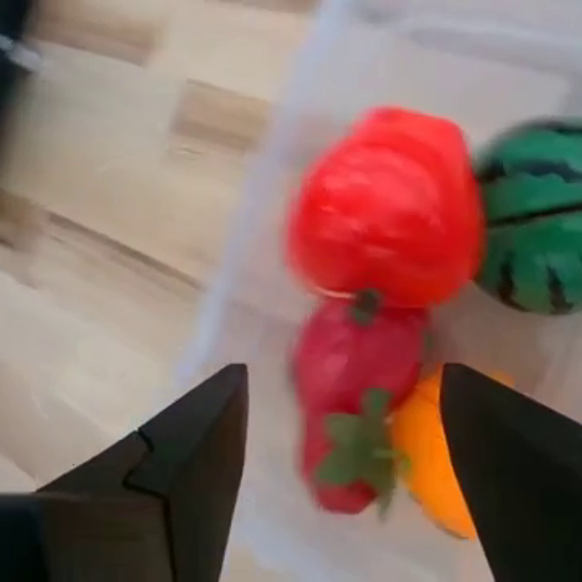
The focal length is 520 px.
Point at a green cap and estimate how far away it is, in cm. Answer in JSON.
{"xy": [356, 445], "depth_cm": 15.7}
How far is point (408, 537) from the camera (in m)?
0.21
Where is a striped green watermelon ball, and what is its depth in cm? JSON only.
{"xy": [571, 210], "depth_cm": 14.1}
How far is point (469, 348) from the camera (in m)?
0.21
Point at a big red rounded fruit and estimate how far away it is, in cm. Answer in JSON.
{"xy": [388, 204], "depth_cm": 13.6}
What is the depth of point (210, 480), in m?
0.07
